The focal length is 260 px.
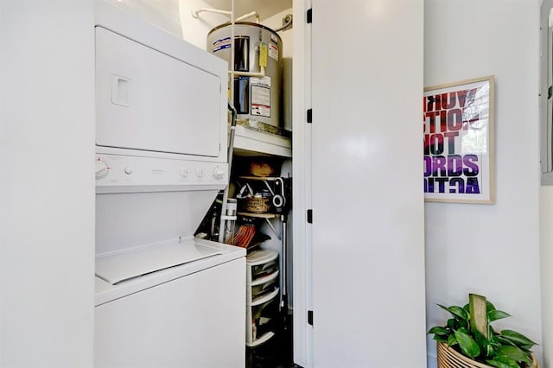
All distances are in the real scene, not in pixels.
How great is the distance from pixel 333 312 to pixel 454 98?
57.4 inches

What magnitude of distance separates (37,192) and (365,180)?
1446 mm

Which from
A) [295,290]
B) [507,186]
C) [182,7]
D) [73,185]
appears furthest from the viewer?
[182,7]

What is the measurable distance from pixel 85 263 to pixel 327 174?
134 centimetres

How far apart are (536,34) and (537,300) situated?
4.24ft

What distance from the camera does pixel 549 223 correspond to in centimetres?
107

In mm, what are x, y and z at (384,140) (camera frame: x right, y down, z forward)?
(627, -252, 1495)

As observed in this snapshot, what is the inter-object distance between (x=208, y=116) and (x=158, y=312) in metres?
0.98

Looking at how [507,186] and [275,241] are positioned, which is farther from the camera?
[275,241]

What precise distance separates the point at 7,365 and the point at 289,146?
1939 mm

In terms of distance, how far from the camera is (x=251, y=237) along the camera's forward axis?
2004mm

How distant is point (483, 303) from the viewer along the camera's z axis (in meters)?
1.19

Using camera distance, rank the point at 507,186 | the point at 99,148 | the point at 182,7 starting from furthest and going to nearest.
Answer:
the point at 182,7 → the point at 507,186 → the point at 99,148

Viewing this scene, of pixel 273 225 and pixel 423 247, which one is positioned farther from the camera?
pixel 273 225

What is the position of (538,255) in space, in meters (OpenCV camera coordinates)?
(1.27, 0.34, 1.25)

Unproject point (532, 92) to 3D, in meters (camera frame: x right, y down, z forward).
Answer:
(1.26, -0.45, 1.27)

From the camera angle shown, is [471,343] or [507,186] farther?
[507,186]

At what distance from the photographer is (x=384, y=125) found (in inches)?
59.0

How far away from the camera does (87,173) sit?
0.68 meters

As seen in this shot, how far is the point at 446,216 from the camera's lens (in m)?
1.49

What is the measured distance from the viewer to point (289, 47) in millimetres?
2568

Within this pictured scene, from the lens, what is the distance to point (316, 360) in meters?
1.68

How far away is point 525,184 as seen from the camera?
50.6 inches
